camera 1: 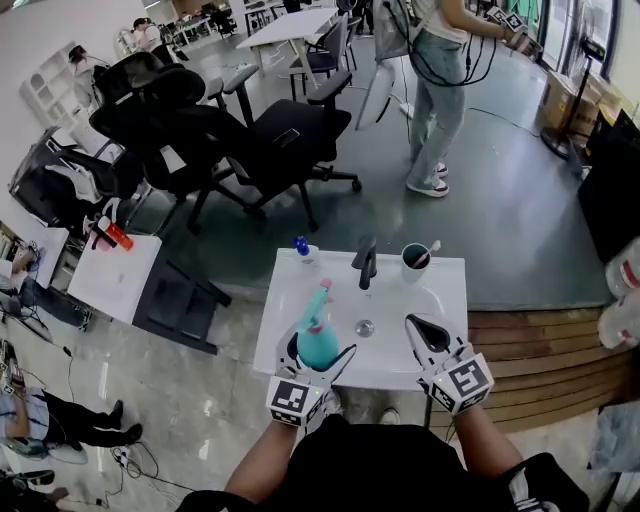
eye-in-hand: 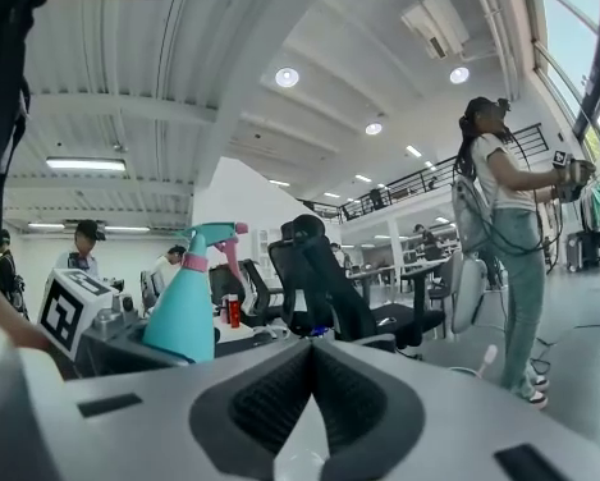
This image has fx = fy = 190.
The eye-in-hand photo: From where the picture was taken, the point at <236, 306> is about 1.20 metres away.
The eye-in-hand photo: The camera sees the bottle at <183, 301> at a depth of 0.18 metres.
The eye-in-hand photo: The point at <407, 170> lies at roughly 6.21 metres from the camera.
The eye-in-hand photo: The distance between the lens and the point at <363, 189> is 7.36 metres.
